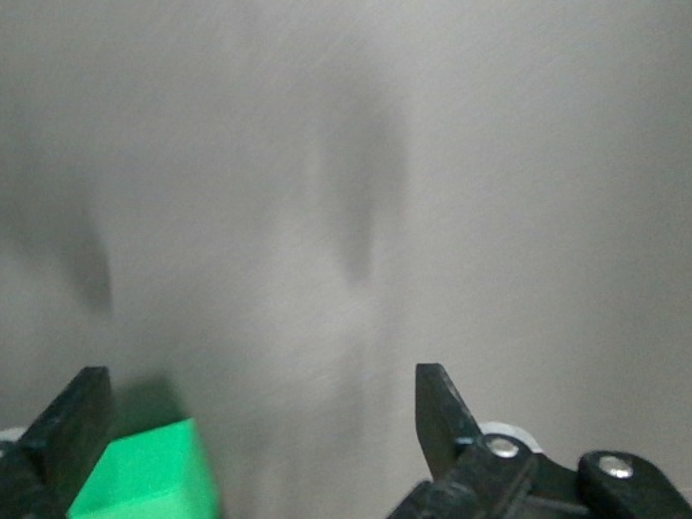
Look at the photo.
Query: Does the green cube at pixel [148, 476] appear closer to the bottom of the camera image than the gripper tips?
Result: Yes.
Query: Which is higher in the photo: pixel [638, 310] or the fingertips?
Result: Pixel [638, 310] is higher in the photo.
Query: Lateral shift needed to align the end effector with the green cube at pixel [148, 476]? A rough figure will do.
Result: About 4 cm to the left.
